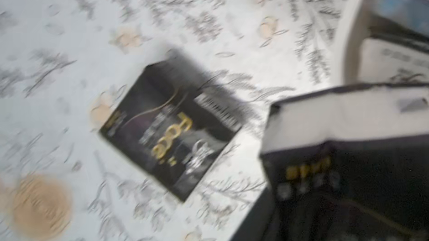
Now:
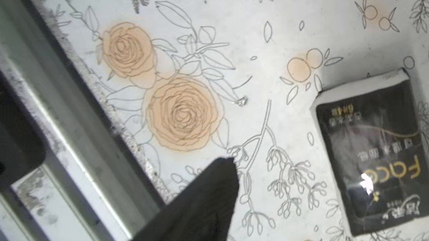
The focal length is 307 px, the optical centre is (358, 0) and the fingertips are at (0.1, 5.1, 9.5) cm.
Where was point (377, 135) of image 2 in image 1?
[146, 119]
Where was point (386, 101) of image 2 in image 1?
[140, 89]
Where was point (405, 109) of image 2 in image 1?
[157, 87]
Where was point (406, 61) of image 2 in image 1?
[169, 54]
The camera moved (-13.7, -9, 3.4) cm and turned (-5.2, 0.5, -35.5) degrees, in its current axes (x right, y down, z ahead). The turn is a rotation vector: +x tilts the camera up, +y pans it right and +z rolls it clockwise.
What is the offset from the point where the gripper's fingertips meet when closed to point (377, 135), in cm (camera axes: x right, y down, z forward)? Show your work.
In image 1: (146, 119)
Lens distortion: small
Corrected for the turn = (146, 119) rotated by (5.2, -0.5, 35.5) degrees = (123, -53)
Shift in x = 123 - 377 = -254 px
Pixels from centre = 123 - 358 = -235 px
Depth = (focal length * move right - pixels from centre * move ahead) / shift = (307 * (-13.7) - (-235) * 3.4) / (-254) = (-4205.9 - (-799)) / (-254) = -3406.9 / (-254) = 13.4 cm
Right of the camera ≈ 0.8 cm
Down from the camera ≈ 5.5 cm
Offset = (right, down, depth) - fingertips = (0.8, 5.5, 13.4) - (0.1, 5.1, 9.5) = (0.7, 0.4, 3.9) cm
If I closed now, would that point be between the fingertips? no
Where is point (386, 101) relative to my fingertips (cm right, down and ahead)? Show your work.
In image 1: (140, 89)
Lens distortion: small
Corrected for the turn = (140, 89) rotated by (5.2, -0.5, 35.5) degrees = (134, -82)
Shift in x = 134 - 386 = -252 px
Pixels from centre = 134 - 358 = -224 px
Depth = (focal length * move right - pixels from centre * move ahead) / shift = (307 * (-13.7) - (-224) * 3.4) / (-252) = (-4205.9 - (-761.6)) / (-252) = -3444.3 / (-252) = 13.7 cm
Right of the camera ≈ 1.2 cm
Down from the camera ≈ 4.2 cm
Offset = (right, down, depth) - fingertips = (1.2, 4.2, 13.7) - (0.1, 5.1, 9.5) = (1.1, -0.9, 4.2) cm
If I closed now, would that point be between the fingertips? no
